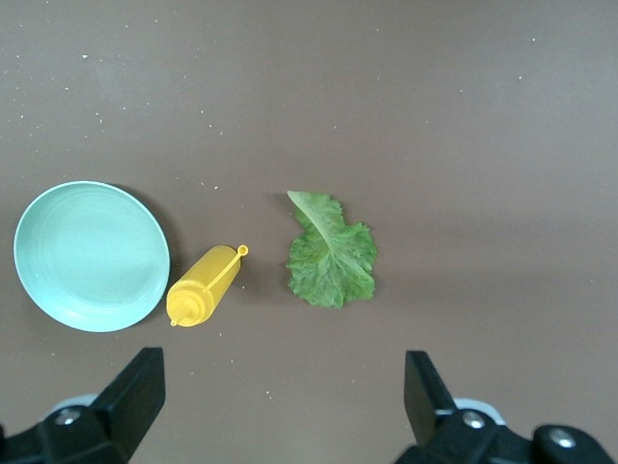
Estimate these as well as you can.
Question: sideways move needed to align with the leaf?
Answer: It's 0.035 meters right.

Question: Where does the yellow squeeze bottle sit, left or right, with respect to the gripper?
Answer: Left!

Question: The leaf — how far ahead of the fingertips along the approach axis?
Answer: The leaf is 0.356 meters ahead.

